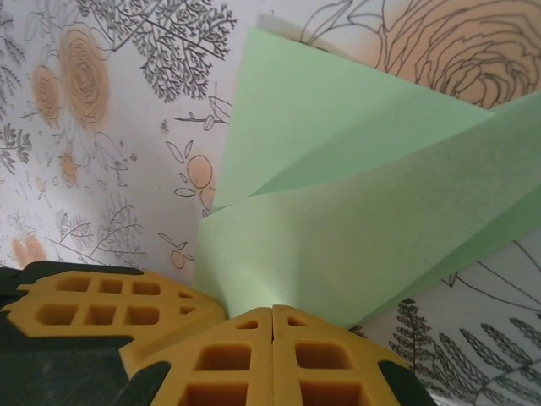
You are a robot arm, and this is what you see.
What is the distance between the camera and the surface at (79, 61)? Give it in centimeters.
14

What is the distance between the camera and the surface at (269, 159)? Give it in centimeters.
9

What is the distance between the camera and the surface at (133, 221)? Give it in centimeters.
15

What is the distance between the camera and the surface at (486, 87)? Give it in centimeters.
6

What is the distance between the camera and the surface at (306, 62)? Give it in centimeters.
8

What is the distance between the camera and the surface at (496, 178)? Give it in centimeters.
6

